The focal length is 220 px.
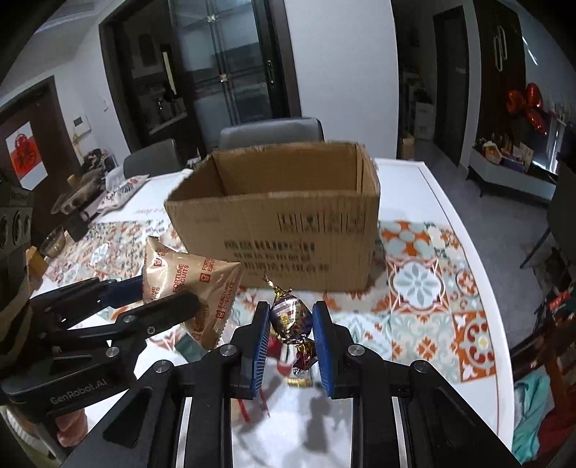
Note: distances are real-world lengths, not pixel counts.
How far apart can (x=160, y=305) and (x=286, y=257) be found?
0.524ft

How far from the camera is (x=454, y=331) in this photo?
0.207 m

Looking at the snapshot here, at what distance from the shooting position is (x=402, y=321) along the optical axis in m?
0.239

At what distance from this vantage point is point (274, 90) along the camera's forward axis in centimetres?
123.8

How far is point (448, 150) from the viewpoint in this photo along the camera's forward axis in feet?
7.512

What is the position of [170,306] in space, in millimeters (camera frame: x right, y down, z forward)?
(-69, 41, 113)

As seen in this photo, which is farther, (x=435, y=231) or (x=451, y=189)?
(x=451, y=189)

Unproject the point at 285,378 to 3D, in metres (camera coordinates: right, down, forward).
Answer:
(-0.004, 0.160, 0.211)

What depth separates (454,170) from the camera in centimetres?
200.5

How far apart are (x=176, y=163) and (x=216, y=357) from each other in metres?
0.979

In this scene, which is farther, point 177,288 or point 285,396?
point 285,396

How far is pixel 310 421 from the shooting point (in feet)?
0.557

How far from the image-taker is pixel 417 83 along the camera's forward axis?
2554 millimetres

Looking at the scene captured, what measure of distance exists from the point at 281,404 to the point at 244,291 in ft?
0.549

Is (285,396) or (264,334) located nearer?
(264,334)

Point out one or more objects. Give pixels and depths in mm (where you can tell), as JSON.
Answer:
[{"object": "small foil-wrapped candy", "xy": [289, 315], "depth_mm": 106}, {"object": "open brown cardboard box", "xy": [288, 215], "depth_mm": 208}, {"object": "glass bowl", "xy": [52, 241]}]

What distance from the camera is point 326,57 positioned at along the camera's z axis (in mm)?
965

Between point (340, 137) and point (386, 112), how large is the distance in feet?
1.127
